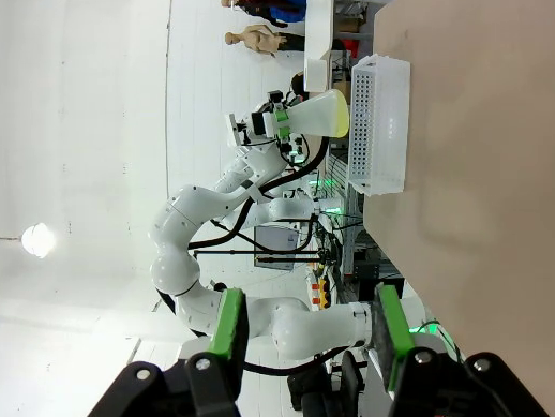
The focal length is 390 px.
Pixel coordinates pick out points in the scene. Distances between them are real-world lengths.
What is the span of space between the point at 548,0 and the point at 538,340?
36.6 cm

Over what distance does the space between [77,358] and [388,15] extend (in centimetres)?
319.8

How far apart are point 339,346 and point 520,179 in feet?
2.12

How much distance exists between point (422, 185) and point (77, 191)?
411.9 cm

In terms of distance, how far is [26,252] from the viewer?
394.0 cm

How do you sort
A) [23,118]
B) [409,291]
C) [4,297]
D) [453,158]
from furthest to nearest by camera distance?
[23,118]
[4,297]
[409,291]
[453,158]

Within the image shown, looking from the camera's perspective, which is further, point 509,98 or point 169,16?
point 169,16

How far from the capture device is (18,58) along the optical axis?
135.89 inches

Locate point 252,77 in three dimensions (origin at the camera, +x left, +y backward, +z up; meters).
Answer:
(0.276, -3.957, 1.385)

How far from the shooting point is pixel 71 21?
3.48m

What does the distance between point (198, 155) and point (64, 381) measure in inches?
102.78

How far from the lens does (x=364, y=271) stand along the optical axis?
2057 mm

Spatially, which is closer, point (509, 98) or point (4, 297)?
point (509, 98)

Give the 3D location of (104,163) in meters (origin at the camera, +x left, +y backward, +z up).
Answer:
(1.888, -3.927, 0.481)

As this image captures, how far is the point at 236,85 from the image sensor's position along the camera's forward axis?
12.969 feet

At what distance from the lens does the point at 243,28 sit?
3.80 metres

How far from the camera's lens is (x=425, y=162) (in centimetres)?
65.2

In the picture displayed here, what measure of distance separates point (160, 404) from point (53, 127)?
176.32 inches

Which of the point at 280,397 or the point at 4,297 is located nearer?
the point at 280,397

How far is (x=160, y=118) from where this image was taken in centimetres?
391.3

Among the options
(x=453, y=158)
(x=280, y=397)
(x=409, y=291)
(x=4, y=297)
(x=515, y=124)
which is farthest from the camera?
(x=4, y=297)

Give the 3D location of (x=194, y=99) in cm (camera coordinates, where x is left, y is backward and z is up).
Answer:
(88.2, -391.9, 114.5)

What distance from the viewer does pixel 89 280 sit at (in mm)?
3958
